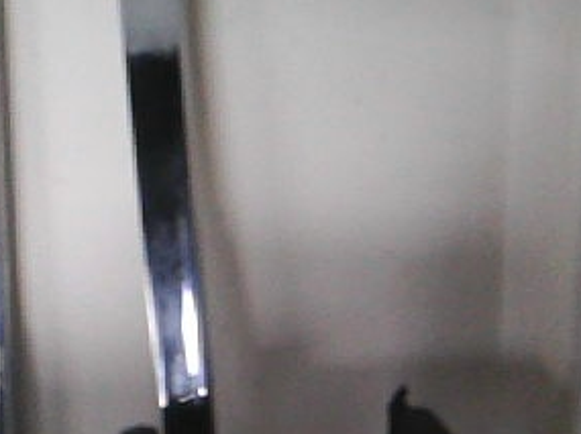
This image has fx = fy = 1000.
Please report the distance between the lens and the spot at x=227, y=174.
=> Maybe 0.132 m.
What is the depth value of the spot at x=555, y=265?
=> Somewhere near 0.130 m.
Give me the range from the camera to the spot at x=251, y=157.
=> Its depth is about 0.131 m.
Work out how far the spot at x=518, y=80 is from the camera's viewpoint.
=> Its depth is about 0.127 m.
